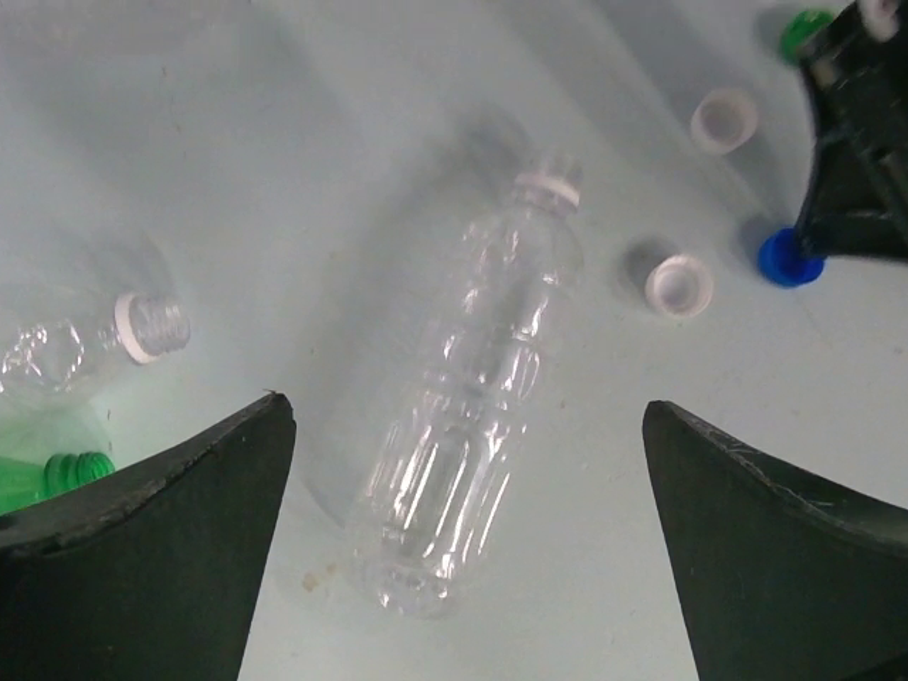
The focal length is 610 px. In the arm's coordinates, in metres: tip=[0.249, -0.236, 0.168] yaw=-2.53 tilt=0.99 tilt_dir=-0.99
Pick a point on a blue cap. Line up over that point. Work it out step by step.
Blue cap: at (793, 270)
Where the gripper would land: (451, 409)
Error right in the picture ≈ 0.176 m
Error up in the picture ≈ 0.072 m
Picture right, in the arm's axes = (cos(yaw), sin(yaw)) = (cos(-2.53), sin(-2.53)) = (-0.819, -0.574)
Picture up, in the arm's axes = (-sin(yaw), cos(yaw)) = (0.574, -0.819)
Move = error right · picture right + error up · picture up = 0.176 · (-0.819, -0.574) + 0.072 · (0.574, -0.819) = (-0.103, -0.160) m
Target = tip + move = (0.249, -0.236) + (-0.103, -0.160) = (0.146, -0.396) m
Length of the move = √((-0.103)² + (-0.160)²) = 0.190 m
Already lined up (within 0.02 m)? 0.190 ≥ 0.02, so no
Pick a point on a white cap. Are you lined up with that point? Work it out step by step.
White cap: at (680, 284)
Where the gripper would land: (451, 409)
Error right in the picture ≈ 0.118 m
Error up in the picture ≈ 0.065 m
Picture right, in the arm's axes = (cos(yaw), sin(yaw)) = (cos(-2.53), sin(-2.53)) = (-0.819, -0.574)
Picture up, in the arm's axes = (-sin(yaw), cos(yaw)) = (0.574, -0.819)
Move = error right · picture right + error up · picture up = 0.118 · (-0.819, -0.574) + 0.065 · (0.574, -0.819) = (-0.059, -0.121) m
Target = tip + move = (0.249, -0.236) + (-0.059, -0.121) = (0.190, -0.357) m
Length of the move = √((-0.059)² + (-0.121)²) = 0.135 m
Lined up (within 0.02 m)? 0.135 ≥ 0.02, so no
